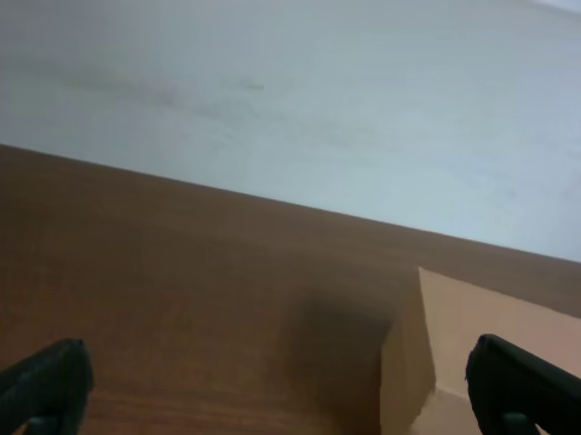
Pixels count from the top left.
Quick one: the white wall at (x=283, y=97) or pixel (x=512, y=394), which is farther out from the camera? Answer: I'd go with the white wall at (x=283, y=97).
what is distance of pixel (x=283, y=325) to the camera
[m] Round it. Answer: Close to 0.39 m.
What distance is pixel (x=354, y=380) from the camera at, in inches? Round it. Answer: Maybe 14 in.
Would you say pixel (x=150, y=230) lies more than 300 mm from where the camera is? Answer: Yes
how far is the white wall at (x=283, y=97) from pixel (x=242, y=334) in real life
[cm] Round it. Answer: I get 36 cm.
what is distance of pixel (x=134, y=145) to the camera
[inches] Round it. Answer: Somewhere near 24 in.
